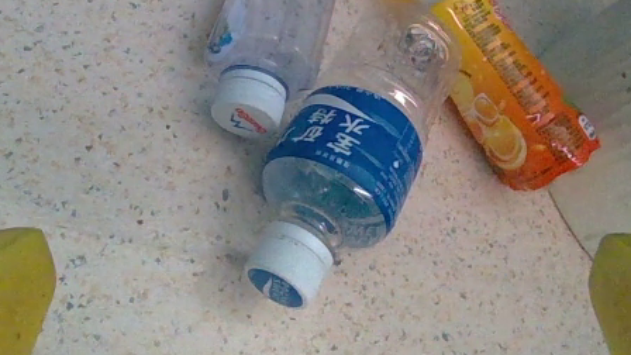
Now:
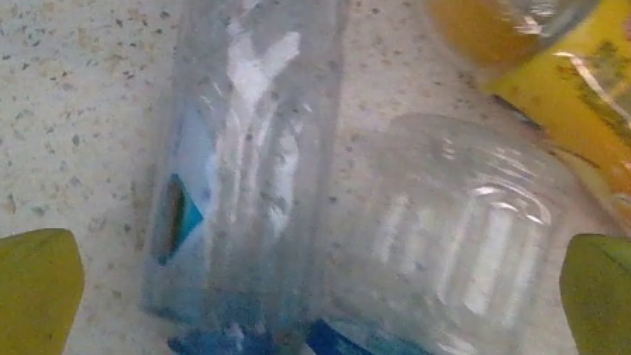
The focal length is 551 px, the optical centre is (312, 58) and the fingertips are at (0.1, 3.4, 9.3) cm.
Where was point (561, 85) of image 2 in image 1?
[455, 17]
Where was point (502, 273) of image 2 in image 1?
[424, 74]
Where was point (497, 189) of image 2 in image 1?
[425, 34]
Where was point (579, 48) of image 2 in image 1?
out of view
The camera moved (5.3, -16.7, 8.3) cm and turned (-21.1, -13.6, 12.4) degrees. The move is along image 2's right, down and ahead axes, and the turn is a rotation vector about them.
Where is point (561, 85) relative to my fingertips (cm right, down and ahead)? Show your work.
Match in image 1: (455, 17)
Lens distortion: small
Without the rotation = (455, 17) rotated by (21.1, 13.6, -12.4) degrees = (595, -274)
Disparity in y = -274 - 85 = -359 px
Pixels from centre = -274 - 58 = -332 px
Depth = (focal length · move down - pixels from centre · move ahead) / disparity = (551 · (-16.7) - (-332) · 8.3) / (-359) = (-9201.7 - (-2755.6)) / (-359) = -6446.1 / (-359) = 18.0 cm
Right of the camera = (x - centre x) · depth / focal length = (561 - 312) · 18.0 / 551 = 8.1 cm
Down from the camera = (y - centre y) · depth / focal length = (85 - 58) · 18.0 / 551 = 0.9 cm
From the fingertips = (right, down, depth) - fingertips = (8.1, 0.9, 18.0) - (0.1, 3.4, 9.3) = (8.0, -2.5, 8.7) cm
Between the fingers? no
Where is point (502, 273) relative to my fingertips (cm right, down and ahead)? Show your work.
Match in image 1: (424, 74)
Lens distortion: small
Without the rotation = (424, 74) rotated by (21.1, 13.6, -12.4) degrees = (561, -189)
Disparity in y = -189 - 273 = -462 px
Pixels from centre = -189 - 58 = -247 px
Depth = (focal length · move down - pixels from centre · move ahead) / disparity = (551 · (-16.7) - (-247) · 8.3) / (-462) = (-9201.7 - (-2050.1)) / (-462) = -7151.6 / (-462) = 15.5 cm
Right of the camera = (x - centre x) · depth / focal length = (502 - 312) · 15.5 / 551 = 5.3 cm
Down from the camera = (y - centre y) · depth / focal length = (273 - 58) · 15.5 / 551 = 6.0 cm
From the fingertips = (right, down, depth) - fingertips = (5.3, 6.0, 15.5) - (0.1, 3.4, 9.3) = (5.2, 2.6, 6.2) cm
Between the fingers? no
